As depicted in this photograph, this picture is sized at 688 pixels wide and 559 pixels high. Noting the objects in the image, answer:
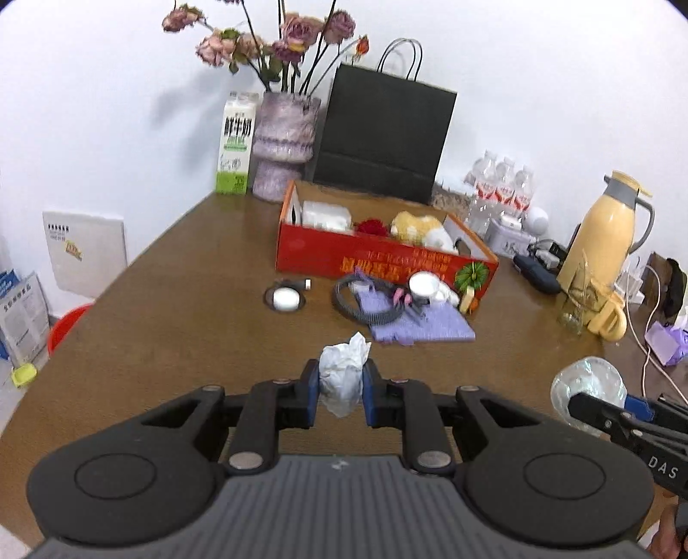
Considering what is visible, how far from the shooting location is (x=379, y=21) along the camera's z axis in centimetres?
54.2

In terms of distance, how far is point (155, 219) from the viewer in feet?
2.64

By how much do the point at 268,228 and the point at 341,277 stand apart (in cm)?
18.9

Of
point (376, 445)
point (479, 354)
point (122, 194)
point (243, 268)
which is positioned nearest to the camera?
point (376, 445)

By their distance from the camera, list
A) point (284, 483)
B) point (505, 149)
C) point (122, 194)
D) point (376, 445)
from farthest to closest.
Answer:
1. point (122, 194)
2. point (505, 149)
3. point (376, 445)
4. point (284, 483)

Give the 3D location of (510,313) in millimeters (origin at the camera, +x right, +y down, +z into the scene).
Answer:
(271, 41, 465)

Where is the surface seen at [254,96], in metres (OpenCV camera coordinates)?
(-0.189, -0.414, 0.589)

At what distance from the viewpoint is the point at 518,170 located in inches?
28.26

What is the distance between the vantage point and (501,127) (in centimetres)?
66.5

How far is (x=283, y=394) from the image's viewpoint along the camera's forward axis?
0.10 meters

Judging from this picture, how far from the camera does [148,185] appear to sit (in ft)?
2.46

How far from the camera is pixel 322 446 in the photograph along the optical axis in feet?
0.74

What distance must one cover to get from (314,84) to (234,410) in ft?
2.38

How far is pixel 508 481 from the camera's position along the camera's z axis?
48 mm

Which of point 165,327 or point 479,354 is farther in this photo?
point 479,354

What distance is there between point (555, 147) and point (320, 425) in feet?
2.93

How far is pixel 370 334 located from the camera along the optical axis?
1.162 ft

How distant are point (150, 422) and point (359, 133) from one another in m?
0.64

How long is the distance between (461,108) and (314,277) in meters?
0.57

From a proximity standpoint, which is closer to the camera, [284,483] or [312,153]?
[284,483]

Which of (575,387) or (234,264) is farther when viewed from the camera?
(234,264)

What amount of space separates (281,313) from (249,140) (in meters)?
0.46

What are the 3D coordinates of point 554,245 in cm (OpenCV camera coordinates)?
(63.4, -12.6, 79.7)
